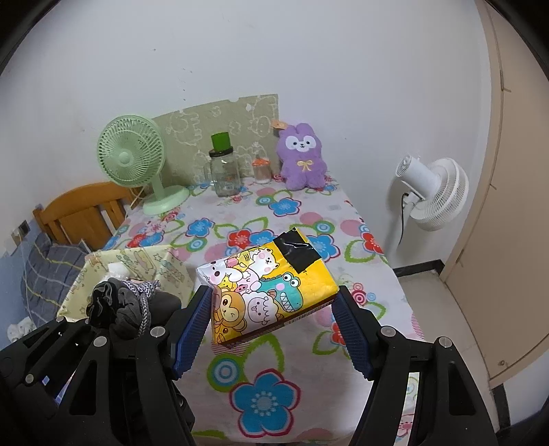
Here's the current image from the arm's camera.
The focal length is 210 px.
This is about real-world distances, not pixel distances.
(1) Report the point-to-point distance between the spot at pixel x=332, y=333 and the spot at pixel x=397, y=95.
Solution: 79.2 cm.
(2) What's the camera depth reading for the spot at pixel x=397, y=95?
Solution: 54.3 cm.
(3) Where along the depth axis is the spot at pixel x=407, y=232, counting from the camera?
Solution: 93.5 cm.
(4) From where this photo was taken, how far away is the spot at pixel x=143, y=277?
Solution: 32.2 cm.
